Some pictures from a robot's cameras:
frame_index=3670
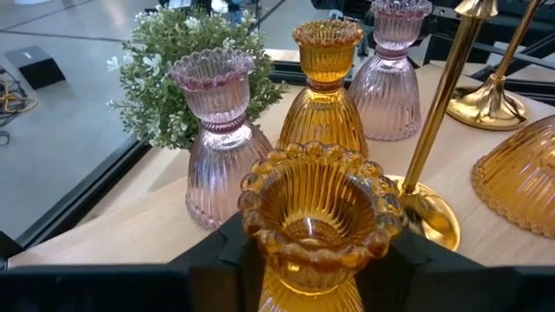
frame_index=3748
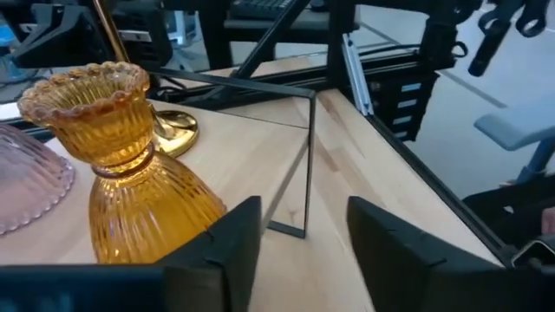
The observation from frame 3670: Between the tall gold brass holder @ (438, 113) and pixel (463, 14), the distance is 4 centimetres.
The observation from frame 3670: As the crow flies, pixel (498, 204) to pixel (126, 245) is 22 centimetres.
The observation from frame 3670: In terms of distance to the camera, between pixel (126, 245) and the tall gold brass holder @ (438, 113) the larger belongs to pixel (126, 245).
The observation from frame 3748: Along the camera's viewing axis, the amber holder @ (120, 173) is 11 centimetres out.
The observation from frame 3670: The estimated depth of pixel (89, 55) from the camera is 296 centimetres.
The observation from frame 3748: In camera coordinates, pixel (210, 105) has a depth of 52 centimetres.
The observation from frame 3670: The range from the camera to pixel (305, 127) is 18 centimetres.
